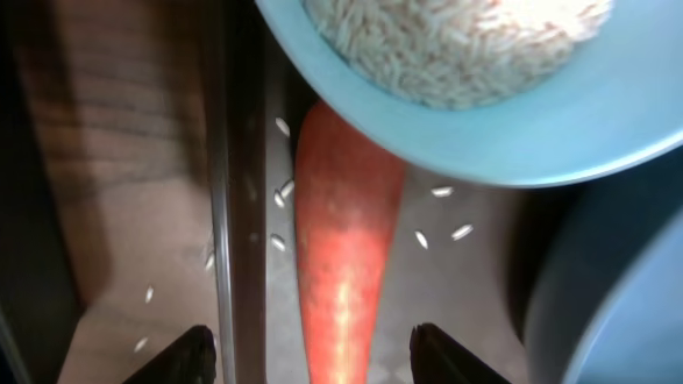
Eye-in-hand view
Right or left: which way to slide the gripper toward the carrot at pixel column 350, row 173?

right

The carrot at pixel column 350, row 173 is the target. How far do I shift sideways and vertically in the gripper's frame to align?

Shift 10 mm right and 38 mm up.

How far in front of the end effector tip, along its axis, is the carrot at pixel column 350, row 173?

Something like 20 mm.

